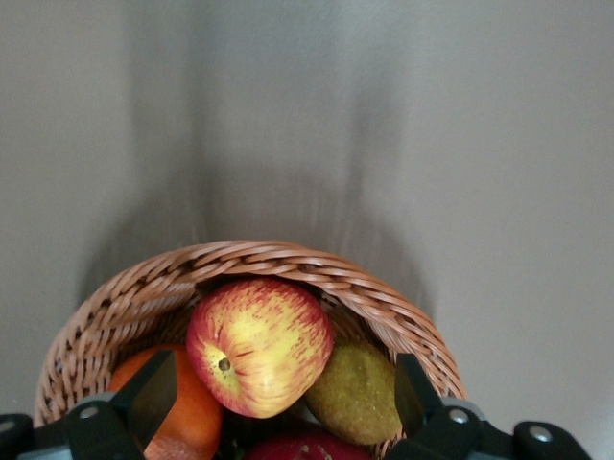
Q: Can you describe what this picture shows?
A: A wicker basket holding several pieces of fruit sits on a plain grey surface. A red and yellow apple rests on top, with an orange fruit, a greenish-brown fruit and a dark red fruit around it. The black fingers of a gripper reach in from the bottom edge.
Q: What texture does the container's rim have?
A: The rim has a woven, braided wicker texture.
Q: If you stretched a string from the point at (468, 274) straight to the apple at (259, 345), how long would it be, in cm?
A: 15.7 centimeters.
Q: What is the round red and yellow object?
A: It looks like an apple.
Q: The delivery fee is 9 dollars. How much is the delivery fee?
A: The delivery fee is 9 dollars.
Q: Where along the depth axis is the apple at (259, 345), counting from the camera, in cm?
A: 16.5 centimeters.
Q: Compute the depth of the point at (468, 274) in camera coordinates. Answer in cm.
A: 25.1 centimeters.
